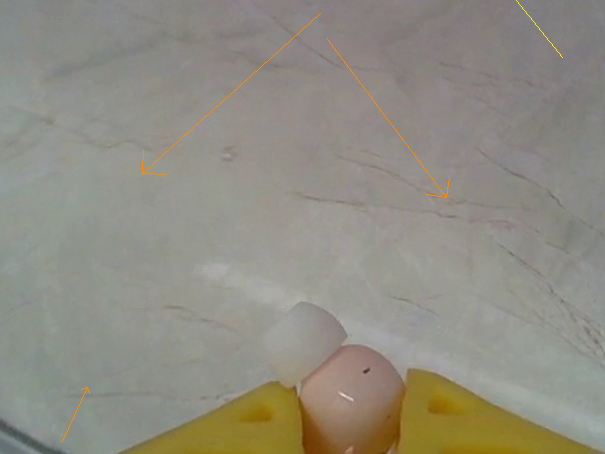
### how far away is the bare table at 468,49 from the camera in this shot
It's 19.4 centimeters away.

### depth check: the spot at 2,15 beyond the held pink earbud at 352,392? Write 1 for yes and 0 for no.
1

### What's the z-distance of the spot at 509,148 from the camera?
Maybe 19.4 centimeters.

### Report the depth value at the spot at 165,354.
26.1 centimeters.

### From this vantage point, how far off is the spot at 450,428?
7.4 centimeters.

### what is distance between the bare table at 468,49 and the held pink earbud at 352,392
About 14.7 centimeters, straight-line.

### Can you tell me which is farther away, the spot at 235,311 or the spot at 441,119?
The spot at 235,311 is the more distant one.

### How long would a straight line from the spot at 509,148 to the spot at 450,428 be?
Around 14.0 centimeters, point to point.

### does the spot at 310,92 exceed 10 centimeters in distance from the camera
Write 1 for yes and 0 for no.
1

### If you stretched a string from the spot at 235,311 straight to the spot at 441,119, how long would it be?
I'd say 11.1 centimeters.

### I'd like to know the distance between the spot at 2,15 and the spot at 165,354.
roughly 16.5 centimeters

